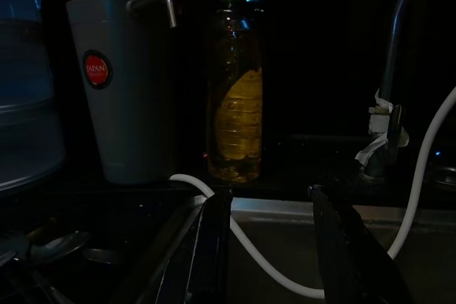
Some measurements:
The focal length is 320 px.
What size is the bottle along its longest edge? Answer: approx. 23.7 cm
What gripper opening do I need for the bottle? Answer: approx. 7.9 cm
